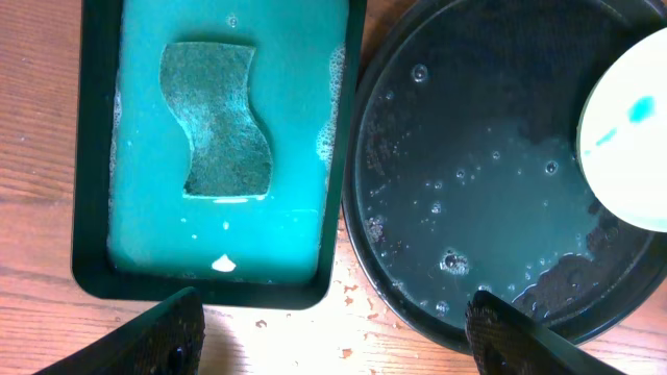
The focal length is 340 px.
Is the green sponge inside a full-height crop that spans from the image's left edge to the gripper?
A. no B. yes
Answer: B
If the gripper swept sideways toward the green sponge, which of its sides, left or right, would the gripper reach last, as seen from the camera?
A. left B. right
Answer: A
